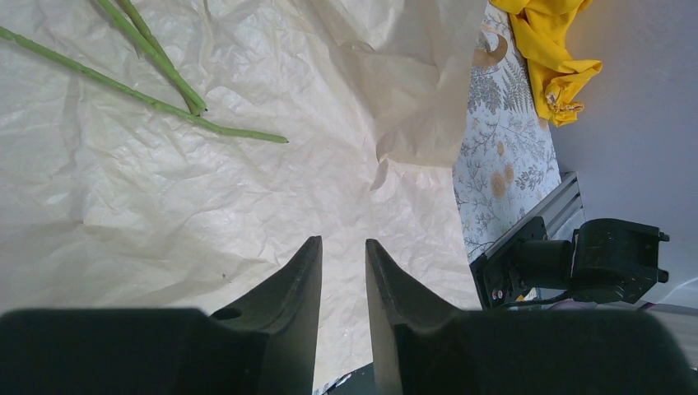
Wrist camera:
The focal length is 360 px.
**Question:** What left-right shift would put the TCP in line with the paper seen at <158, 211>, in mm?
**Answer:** Left by 109 mm.

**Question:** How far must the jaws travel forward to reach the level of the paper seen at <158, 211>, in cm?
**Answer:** ~4.4 cm.

